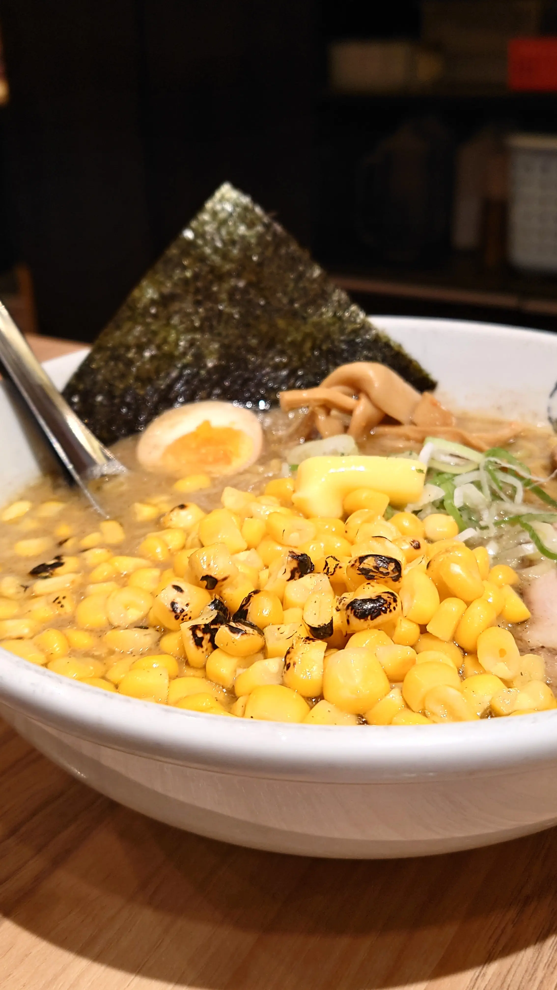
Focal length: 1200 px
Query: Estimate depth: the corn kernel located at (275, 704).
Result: about 24.8cm
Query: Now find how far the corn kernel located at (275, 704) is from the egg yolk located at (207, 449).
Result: about 13.6cm
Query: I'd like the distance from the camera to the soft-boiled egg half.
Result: about 37.2cm
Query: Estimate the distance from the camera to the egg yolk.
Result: about 36.9cm
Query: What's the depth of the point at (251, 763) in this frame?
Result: about 21.0cm
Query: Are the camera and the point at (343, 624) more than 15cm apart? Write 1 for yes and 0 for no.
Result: 1
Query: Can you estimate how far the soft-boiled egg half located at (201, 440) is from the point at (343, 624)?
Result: about 12.3cm
